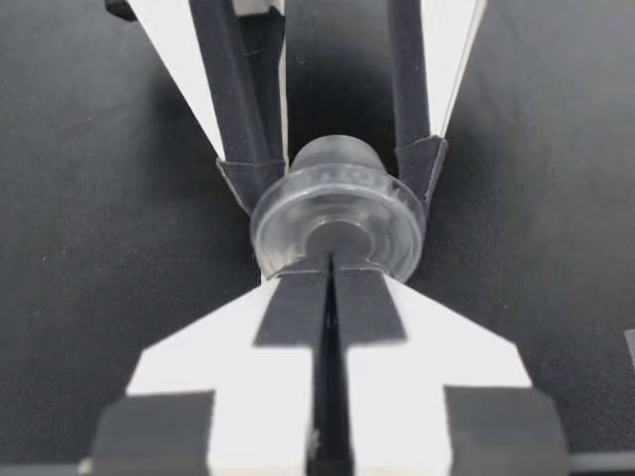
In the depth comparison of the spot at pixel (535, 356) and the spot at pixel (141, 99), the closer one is the spot at pixel (535, 356).
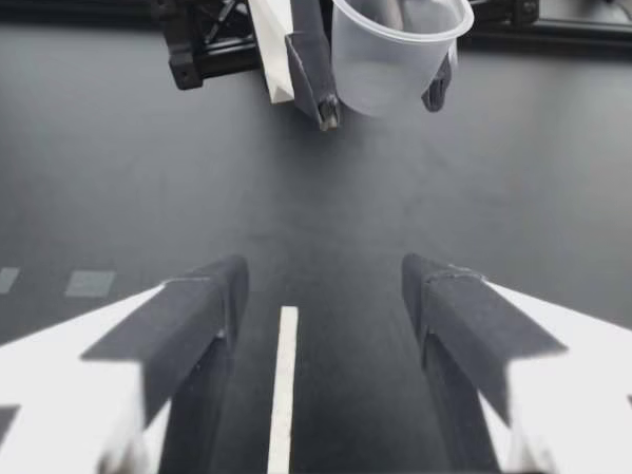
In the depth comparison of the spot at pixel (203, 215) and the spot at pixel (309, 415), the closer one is the spot at pixel (309, 415).
